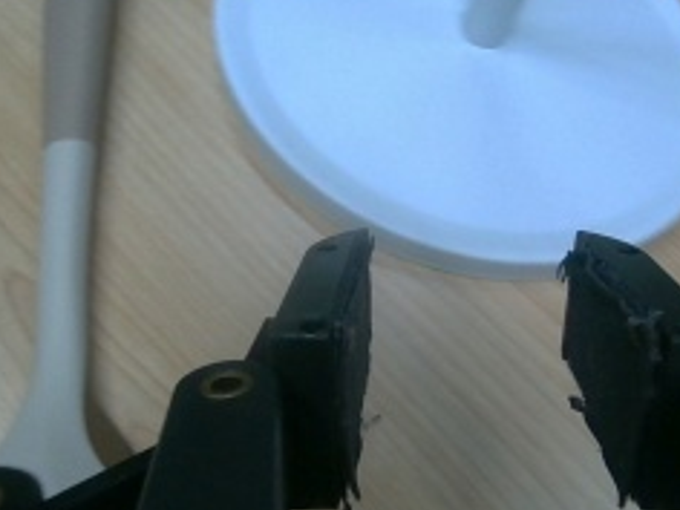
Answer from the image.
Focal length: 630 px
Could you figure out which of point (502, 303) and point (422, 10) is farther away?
point (422, 10)
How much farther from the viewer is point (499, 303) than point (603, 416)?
12.3cm
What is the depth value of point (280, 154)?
21.0cm
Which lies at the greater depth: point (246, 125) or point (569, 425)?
point (246, 125)
